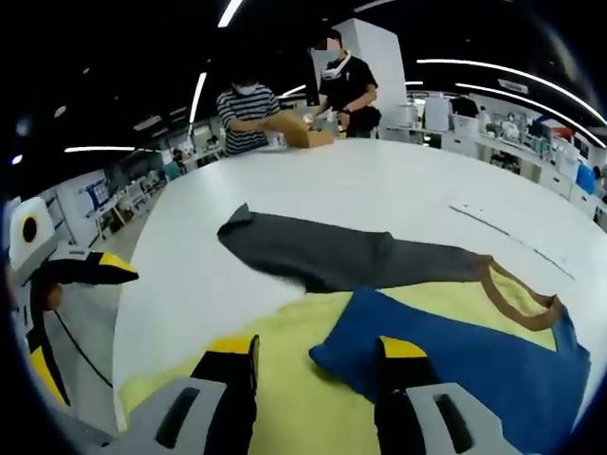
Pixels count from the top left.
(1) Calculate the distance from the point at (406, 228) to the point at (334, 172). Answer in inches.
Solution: 12.6 inches
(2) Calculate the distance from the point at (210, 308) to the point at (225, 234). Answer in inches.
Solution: 6.1 inches
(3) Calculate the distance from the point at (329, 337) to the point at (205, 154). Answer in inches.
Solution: 205.3 inches
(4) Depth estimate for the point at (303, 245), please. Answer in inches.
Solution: 10.2 inches
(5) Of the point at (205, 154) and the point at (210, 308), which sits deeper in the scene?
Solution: the point at (205, 154)
